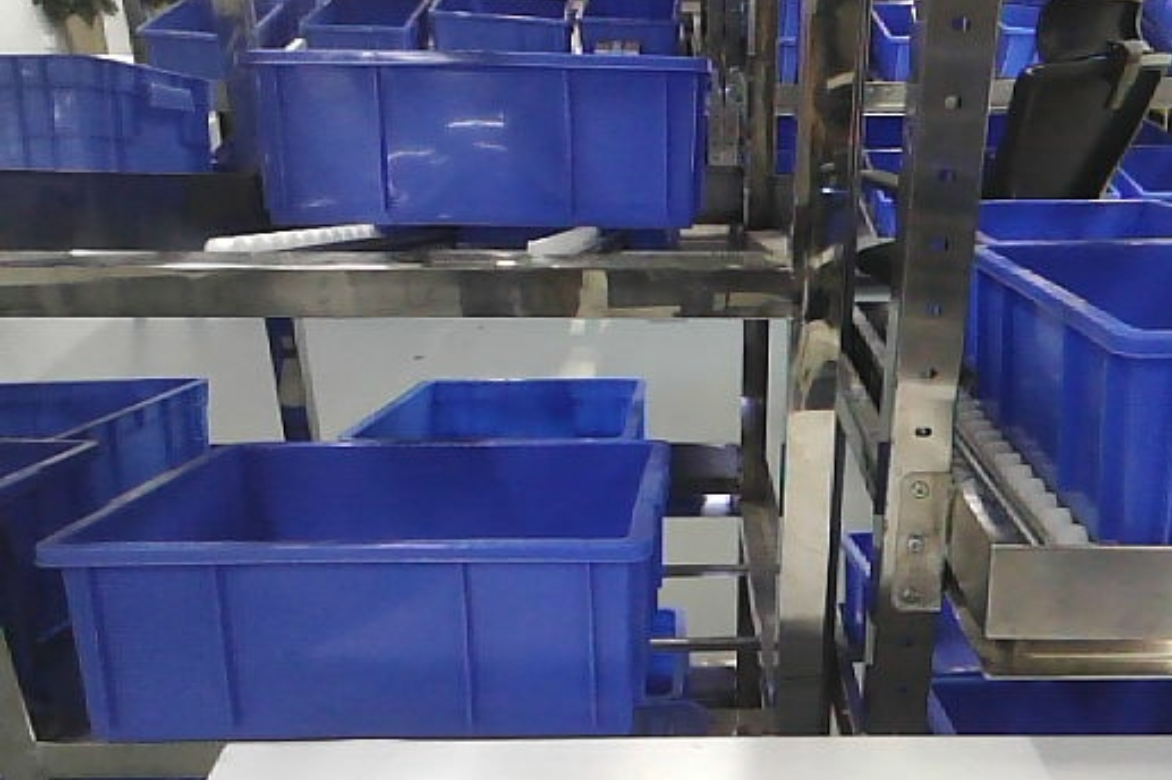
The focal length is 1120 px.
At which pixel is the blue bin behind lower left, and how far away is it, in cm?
(493, 407), 161.5 cm
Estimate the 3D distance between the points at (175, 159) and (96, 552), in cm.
66.4
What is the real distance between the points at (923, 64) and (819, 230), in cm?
12.8
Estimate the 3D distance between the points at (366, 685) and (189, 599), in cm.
15.7
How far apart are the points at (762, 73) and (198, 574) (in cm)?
89.6
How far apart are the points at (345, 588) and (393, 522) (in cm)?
32.7
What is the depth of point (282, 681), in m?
0.91
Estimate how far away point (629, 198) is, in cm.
116.5
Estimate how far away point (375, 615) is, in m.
0.89
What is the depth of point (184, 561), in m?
0.88
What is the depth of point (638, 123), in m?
1.14
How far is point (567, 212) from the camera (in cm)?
117.0
